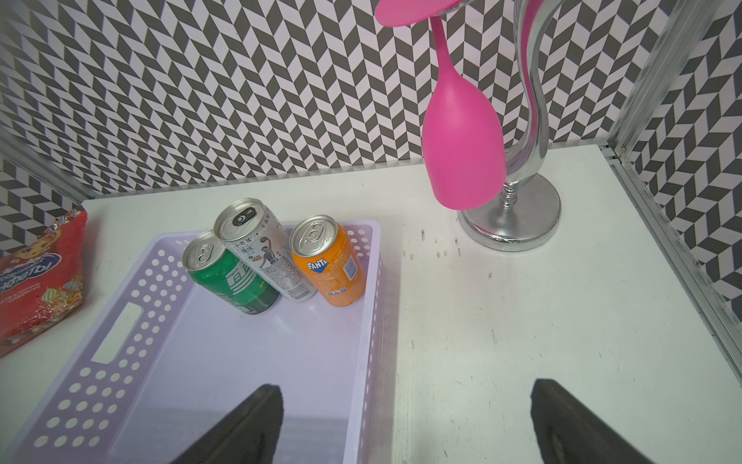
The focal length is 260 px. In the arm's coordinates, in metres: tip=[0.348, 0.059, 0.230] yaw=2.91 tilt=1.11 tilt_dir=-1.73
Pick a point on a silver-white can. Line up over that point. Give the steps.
Silver-white can: at (248, 227)
Spot straight below the gripper: (423, 430)
Gap right in the image ≈ -0.160 m
Gap up in the image ≈ 0.153 m
Image right, in the arm's axes = (cos(yaw), sin(yaw)) = (cos(2.91), sin(2.91)) = (-0.973, 0.230)
Image up, in the arm's axes = (-sin(yaw), cos(yaw)) = (-0.230, -0.973)
Move = gap right × image right + gap up × image up = -0.160 × (-0.973, 0.230) + 0.153 × (-0.230, -0.973) = (0.120, -0.186) m
Goal = tip + move = (0.348, 0.059) + (0.120, -0.186) = (0.468, -0.127) m
Length of the move = √(0.120² + (-0.186)²) = 0.221 m
Lined up before the move (within 0.02 m)? 0.221 ≥ 0.02, so no
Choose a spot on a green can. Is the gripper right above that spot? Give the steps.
Green can: at (215, 268)
Spot straight below the gripper: (423, 430)
Gap right in the image ≈ -0.217 m
Gap up in the image ≈ 0.134 m
Image right, in the arm's axes = (cos(yaw), sin(yaw)) = (cos(2.91), sin(2.91)) = (-0.973, 0.230)
Image up, in the arm's axes = (-sin(yaw), cos(yaw)) = (-0.230, -0.973)
Move = gap right × image right + gap up × image up = -0.217 × (-0.973, 0.230) + 0.134 × (-0.230, -0.973) = (0.180, -0.180) m
Goal = tip + move = (0.348, 0.059) + (0.180, -0.180) = (0.528, -0.121) m
Length of the move = √(0.180² + (-0.180)²) = 0.255 m
Lined up (within 0.02 m)? 0.255 ≥ 0.02, so no
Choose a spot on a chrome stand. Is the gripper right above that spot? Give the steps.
Chrome stand: at (514, 223)
Spot straight below the gripper: (423, 430)
Gap right in the image ≈ 0.145 m
Gap up in the image ≈ 0.227 m
Image right, in the arm's axes = (cos(yaw), sin(yaw)) = (cos(2.91), sin(2.91)) = (-0.973, 0.230)
Image up, in the arm's axes = (-sin(yaw), cos(yaw)) = (-0.230, -0.973)
Move = gap right × image right + gap up × image up = 0.145 × (-0.973, 0.230) + 0.227 × (-0.230, -0.973) = (-0.193, -0.188) m
Goal = tip + move = (0.348, 0.059) + (-0.193, -0.188) = (0.155, -0.129) m
Length of the move = √((-0.193)² + (-0.188)²) = 0.269 m
Lined up (within 0.02 m)? 0.269 ≥ 0.02, so no
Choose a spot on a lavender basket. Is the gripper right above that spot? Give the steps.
Lavender basket: at (171, 356)
Spot straight below the gripper: (423, 430)
Gap right in the image ≈ -0.339 m
Gap up in the image ≈ 0.077 m
Image right, in the arm's axes = (cos(yaw), sin(yaw)) = (cos(2.91), sin(2.91)) = (-0.973, 0.230)
Image up, in the arm's axes = (-sin(yaw), cos(yaw)) = (-0.230, -0.973)
Move = gap right × image right + gap up × image up = -0.339 × (-0.973, 0.230) + 0.077 × (-0.230, -0.973) = (0.312, -0.153) m
Goal = tip + move = (0.348, 0.059) + (0.312, -0.153) = (0.660, -0.094) m
Length of the move = √(0.312² + (-0.153)²) = 0.347 m
Lined up (within 0.02 m)? 0.347 ≥ 0.02, so no
